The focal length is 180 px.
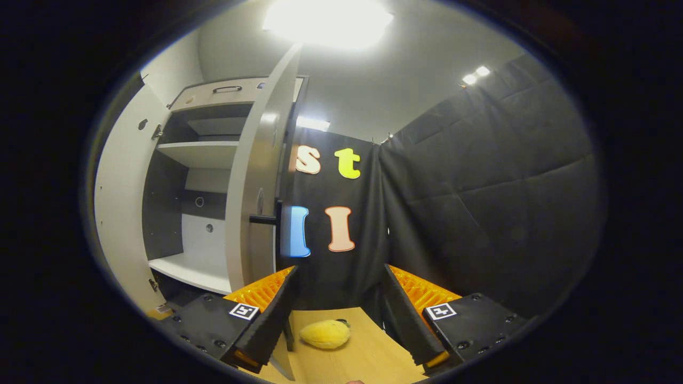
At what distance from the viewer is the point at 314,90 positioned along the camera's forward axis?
1.719m

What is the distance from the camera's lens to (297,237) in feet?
2.799

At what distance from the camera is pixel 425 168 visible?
2.844ft

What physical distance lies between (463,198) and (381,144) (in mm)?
860

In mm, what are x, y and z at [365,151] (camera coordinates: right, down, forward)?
(197, -388, 1269)

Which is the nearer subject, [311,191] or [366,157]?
[311,191]

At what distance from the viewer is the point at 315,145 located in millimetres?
1111

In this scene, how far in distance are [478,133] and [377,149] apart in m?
0.846

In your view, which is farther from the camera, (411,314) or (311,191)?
(311,191)

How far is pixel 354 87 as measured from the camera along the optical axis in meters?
1.676

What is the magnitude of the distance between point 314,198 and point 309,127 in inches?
23.96

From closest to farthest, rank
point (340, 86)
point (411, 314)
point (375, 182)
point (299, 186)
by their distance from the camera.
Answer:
point (411, 314)
point (299, 186)
point (375, 182)
point (340, 86)

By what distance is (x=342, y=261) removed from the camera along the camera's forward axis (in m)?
0.965

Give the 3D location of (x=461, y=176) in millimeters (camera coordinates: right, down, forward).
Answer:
(558, -99, 636)

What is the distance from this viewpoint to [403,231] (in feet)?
3.148

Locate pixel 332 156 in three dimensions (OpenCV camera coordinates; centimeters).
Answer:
(-5.2, -30.7, 114.2)

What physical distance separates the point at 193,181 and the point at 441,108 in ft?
4.499

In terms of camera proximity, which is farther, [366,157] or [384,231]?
[366,157]

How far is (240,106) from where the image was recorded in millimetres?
442

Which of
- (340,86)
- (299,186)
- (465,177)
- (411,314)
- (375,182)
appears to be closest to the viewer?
(411,314)

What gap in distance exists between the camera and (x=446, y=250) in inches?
26.24

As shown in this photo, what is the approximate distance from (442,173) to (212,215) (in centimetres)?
111.4

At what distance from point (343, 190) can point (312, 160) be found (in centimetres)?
30.2
